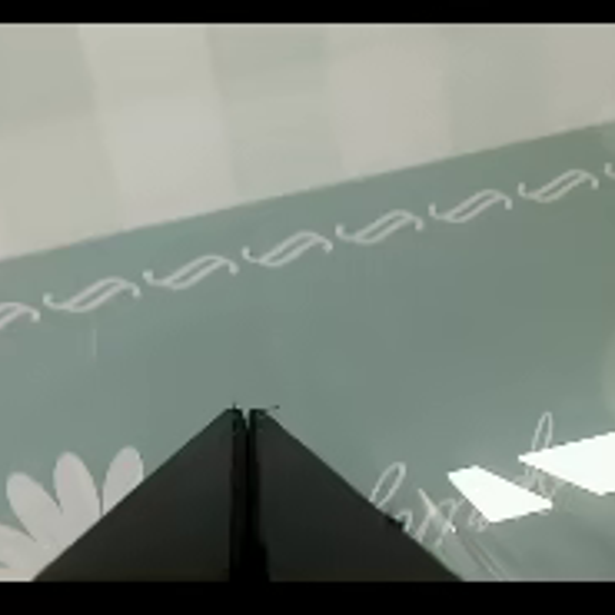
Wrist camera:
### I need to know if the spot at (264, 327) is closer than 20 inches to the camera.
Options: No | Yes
Yes

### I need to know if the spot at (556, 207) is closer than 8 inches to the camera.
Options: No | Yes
No

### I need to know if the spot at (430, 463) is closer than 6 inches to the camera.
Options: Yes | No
No

